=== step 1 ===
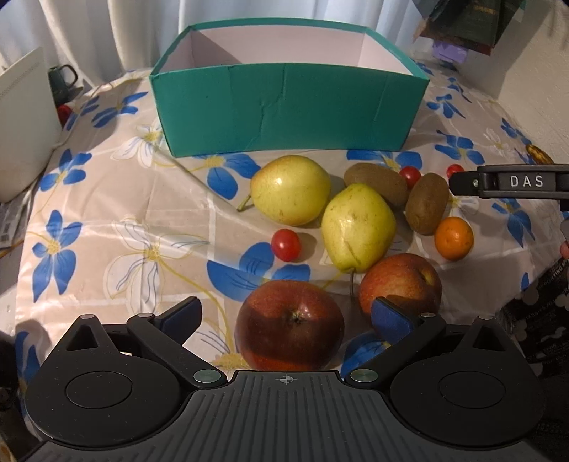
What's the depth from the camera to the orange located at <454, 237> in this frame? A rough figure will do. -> 21 cm or so.
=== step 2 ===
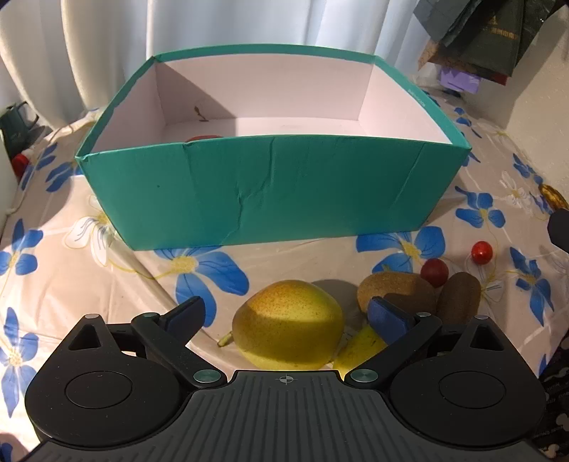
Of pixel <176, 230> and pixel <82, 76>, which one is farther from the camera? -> Pixel <82, 76> is further.
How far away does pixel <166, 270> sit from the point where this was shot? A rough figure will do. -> 20 cm or so.
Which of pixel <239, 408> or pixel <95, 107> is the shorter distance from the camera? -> Pixel <239, 408> is the nearer one.
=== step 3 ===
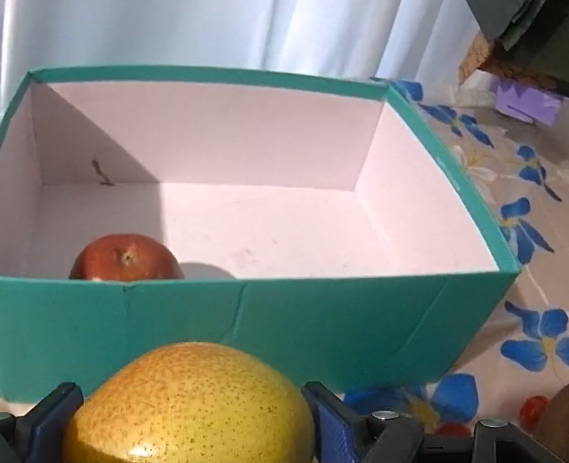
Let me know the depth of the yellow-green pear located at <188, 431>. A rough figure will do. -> Roughly 10 cm.
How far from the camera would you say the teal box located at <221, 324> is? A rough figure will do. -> Roughly 23 cm from the viewpoint.
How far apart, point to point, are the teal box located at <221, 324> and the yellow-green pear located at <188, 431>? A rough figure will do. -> Looks like 13 cm.
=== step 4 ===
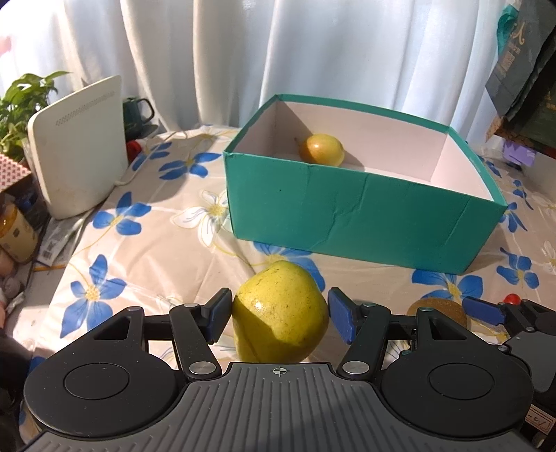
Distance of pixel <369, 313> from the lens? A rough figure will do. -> It's about 9 cm away.
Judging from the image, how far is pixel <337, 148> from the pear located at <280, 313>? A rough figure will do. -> That's roughly 29 cm.
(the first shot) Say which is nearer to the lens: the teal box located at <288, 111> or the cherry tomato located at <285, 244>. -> The nearer one is the cherry tomato.
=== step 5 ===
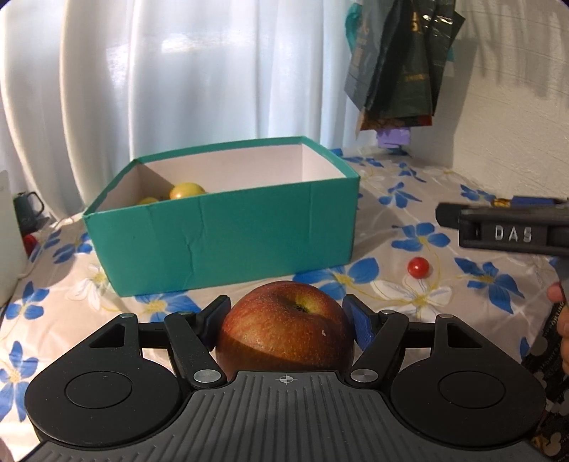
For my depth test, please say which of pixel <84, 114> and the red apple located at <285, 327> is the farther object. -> Pixel <84, 114>, it's more distant.
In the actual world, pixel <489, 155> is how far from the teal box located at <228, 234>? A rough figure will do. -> Roughly 64 cm.
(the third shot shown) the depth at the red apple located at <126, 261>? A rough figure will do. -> Roughly 27 cm.
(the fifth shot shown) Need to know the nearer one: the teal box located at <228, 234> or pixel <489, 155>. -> The nearer one is the teal box located at <228, 234>.
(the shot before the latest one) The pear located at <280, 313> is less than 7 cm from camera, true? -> No.
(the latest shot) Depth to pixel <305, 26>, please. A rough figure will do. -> 51 cm from the camera.
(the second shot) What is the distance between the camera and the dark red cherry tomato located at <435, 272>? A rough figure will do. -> The dark red cherry tomato located at <435, 272> sits about 21 cm away.
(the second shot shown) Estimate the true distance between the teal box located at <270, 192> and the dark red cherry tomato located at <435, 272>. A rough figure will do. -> Estimated: 16 cm.
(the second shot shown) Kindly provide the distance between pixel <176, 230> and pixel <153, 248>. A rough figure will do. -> Around 4 cm, point to point.
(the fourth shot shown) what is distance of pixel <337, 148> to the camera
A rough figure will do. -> 35 cm.
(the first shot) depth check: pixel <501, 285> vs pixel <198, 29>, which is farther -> It would be pixel <198, 29>.
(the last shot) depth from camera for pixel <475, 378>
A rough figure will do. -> The depth is 5 cm.
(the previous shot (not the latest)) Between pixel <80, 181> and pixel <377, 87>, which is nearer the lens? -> Pixel <80, 181>, it seems.
